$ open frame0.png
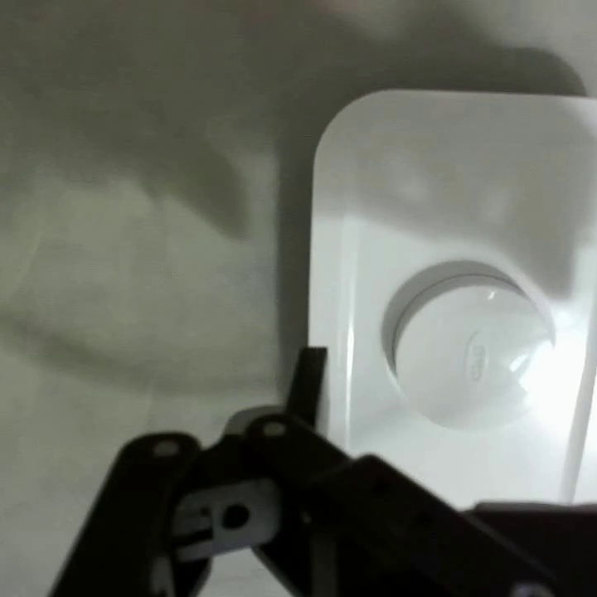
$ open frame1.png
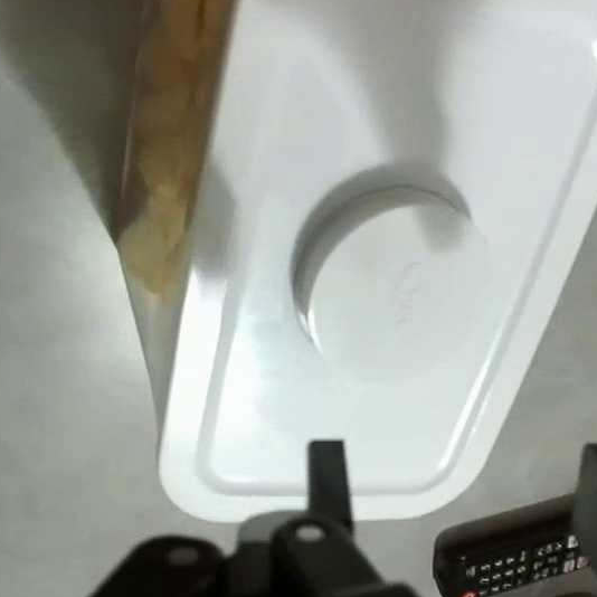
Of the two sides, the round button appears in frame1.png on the right.
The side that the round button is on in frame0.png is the right.
